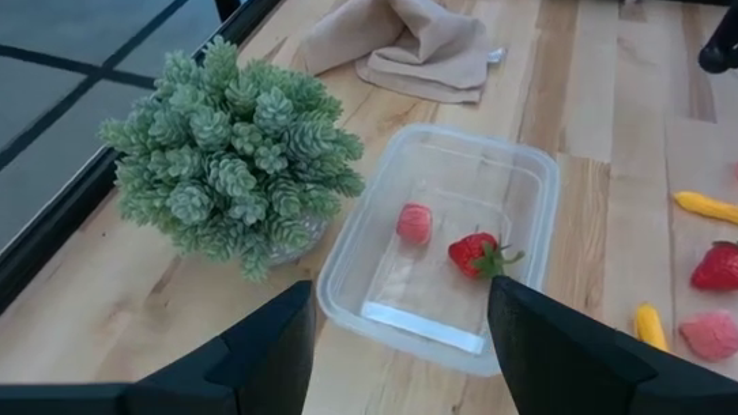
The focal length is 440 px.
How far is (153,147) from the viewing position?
245 mm

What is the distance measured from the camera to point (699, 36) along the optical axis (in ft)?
1.613

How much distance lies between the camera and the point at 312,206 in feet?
0.870

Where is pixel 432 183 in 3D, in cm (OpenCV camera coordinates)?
(5.3, -2.0, 37.4)

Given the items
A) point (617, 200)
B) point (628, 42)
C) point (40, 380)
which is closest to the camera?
point (40, 380)

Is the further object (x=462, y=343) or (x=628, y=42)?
(x=628, y=42)

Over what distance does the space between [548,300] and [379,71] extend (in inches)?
15.46

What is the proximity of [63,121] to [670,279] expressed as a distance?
2162 mm

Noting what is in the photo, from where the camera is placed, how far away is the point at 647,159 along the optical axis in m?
0.382

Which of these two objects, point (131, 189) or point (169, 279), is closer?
point (131, 189)

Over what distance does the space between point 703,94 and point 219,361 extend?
1.705ft

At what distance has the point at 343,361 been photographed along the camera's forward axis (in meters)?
0.284

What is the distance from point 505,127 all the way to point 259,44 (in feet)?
0.972

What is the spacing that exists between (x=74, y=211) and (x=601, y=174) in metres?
0.438

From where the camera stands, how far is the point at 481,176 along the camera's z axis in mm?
378

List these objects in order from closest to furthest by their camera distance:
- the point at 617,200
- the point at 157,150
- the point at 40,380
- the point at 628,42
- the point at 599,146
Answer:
the point at 157,150, the point at 40,380, the point at 617,200, the point at 599,146, the point at 628,42

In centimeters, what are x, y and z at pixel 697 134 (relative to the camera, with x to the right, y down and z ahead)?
(29.3, -6.5, 40.0)

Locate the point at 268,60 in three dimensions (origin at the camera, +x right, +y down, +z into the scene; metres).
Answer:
(-0.112, -0.163, 0.492)

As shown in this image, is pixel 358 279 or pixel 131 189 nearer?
pixel 131 189

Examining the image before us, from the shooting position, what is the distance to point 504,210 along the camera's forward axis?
1.161 ft

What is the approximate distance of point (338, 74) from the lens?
1.548 feet

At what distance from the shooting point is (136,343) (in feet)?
0.967

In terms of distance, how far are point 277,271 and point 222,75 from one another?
14.6 cm
